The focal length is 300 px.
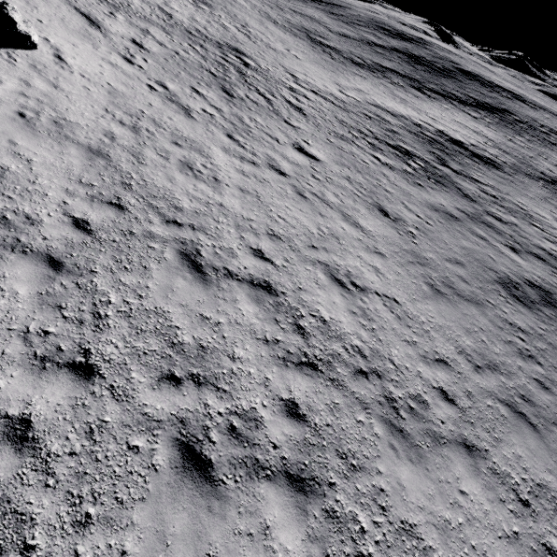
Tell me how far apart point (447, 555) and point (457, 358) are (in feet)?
15.6

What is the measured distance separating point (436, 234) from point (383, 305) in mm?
6646

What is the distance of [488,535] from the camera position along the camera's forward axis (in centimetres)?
546

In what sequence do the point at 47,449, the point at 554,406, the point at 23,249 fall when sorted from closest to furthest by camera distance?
the point at 47,449 < the point at 23,249 < the point at 554,406

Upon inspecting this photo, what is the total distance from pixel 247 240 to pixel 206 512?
607 centimetres

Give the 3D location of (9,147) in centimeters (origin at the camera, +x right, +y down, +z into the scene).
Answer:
(-624, -304, 698)

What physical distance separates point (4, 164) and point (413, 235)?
13.1 metres

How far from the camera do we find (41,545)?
340 centimetres

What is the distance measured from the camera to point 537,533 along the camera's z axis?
5.84 meters

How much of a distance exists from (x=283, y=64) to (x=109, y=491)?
2945 centimetres

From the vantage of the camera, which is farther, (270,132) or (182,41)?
(182,41)

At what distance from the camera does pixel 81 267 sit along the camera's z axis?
580 centimetres

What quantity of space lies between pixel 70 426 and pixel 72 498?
89 centimetres

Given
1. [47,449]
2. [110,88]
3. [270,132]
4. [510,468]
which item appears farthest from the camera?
[270,132]

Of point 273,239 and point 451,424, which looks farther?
point 273,239

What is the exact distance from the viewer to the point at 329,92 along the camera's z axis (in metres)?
24.1

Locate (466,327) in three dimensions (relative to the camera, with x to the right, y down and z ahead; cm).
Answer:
(600, 157, 951)

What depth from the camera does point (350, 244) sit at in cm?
1031

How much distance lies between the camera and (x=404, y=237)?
12.1m

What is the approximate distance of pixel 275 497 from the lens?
4.64m

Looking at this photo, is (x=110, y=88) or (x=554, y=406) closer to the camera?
(x=554, y=406)

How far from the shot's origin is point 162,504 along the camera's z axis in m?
4.05

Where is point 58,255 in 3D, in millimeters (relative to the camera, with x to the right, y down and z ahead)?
(-4240, -437, 5762)
